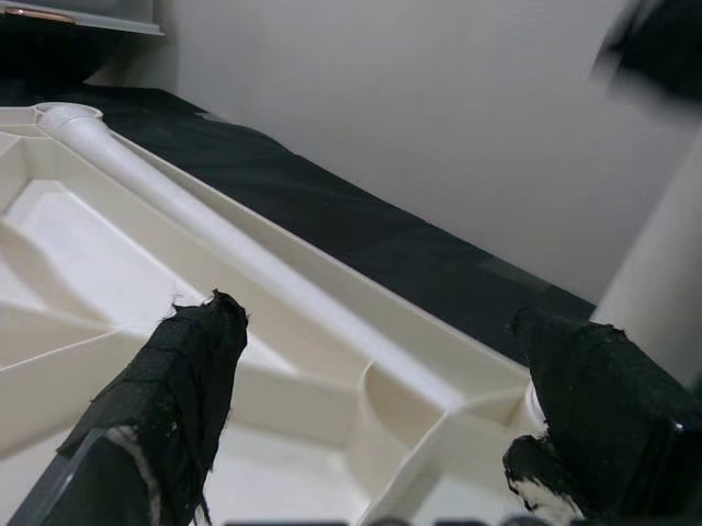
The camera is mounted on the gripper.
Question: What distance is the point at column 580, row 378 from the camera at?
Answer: About 8.1 centimetres

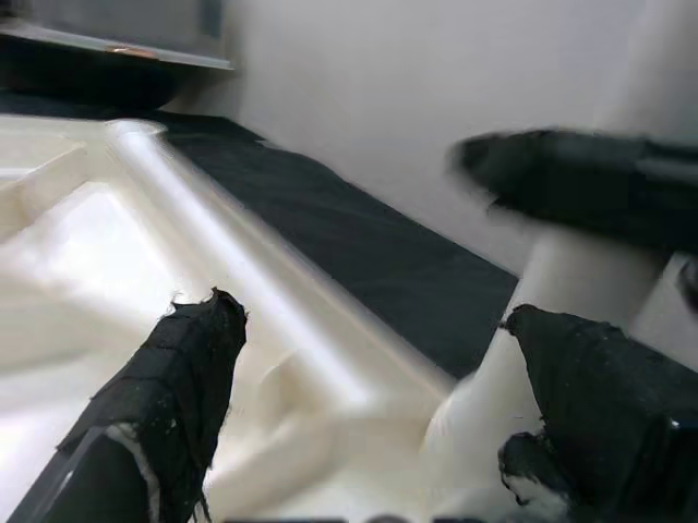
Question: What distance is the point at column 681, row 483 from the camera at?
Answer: About 6.3 centimetres

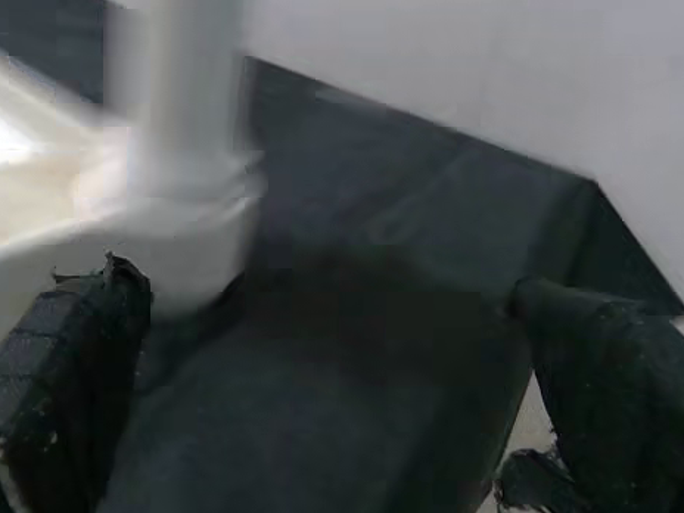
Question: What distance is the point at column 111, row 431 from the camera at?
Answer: About 8.4 centimetres

